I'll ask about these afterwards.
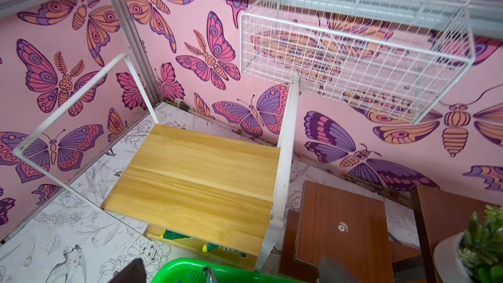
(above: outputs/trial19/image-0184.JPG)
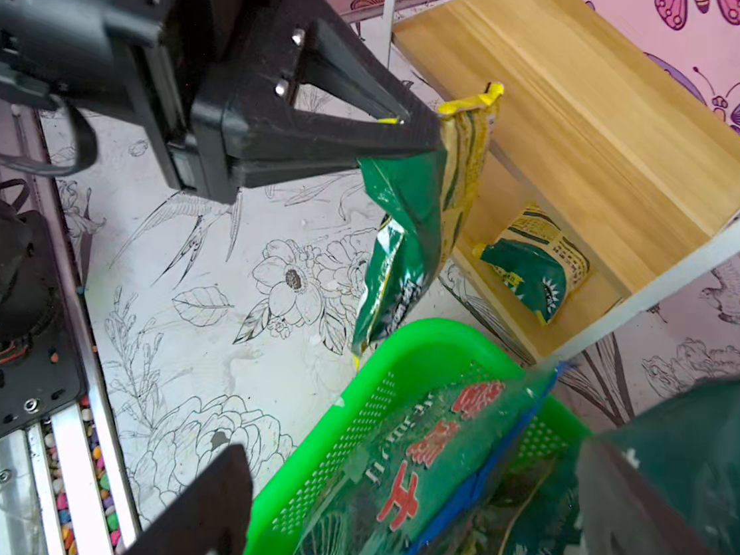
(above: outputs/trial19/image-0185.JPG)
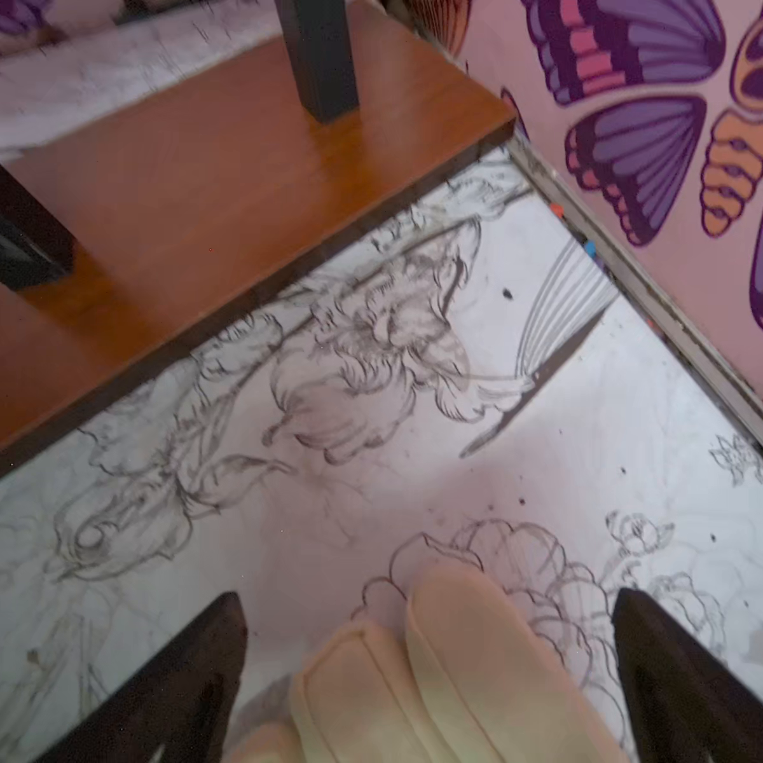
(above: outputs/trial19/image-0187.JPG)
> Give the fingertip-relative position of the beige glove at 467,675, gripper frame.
Reaching the beige glove at 467,675 means the fingers travel 1.0 cm right, 4.3 cm down and 1.4 cm forward.
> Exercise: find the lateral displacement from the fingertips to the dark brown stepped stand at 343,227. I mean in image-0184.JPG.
Seen from the wrist camera, the dark brown stepped stand at 343,227 is offset from the fingertips by 19.8 cm right.
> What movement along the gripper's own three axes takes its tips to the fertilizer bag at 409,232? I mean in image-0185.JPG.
Expressed in the hand's own frame, the displacement to the fertilizer bag at 409,232 is 0.5 cm left, 0.0 cm up and 9.8 cm forward.
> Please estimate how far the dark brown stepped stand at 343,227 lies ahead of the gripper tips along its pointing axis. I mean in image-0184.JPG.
Measured along the approach axis, the fingertips are short of the dark brown stepped stand at 343,227 by 19.3 cm.
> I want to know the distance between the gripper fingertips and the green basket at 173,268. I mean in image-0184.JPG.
Distance from the claw tips to the green basket at 173,268 is estimated at 33.3 cm.
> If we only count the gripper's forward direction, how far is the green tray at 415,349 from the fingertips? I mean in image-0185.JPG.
The along-axis distance from the fingertips to the green tray at 415,349 works out to 22.8 cm.
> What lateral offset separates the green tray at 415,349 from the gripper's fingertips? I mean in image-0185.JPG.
The lateral move that lines the hand up with the green tray at 415,349 is 0.6 cm left.
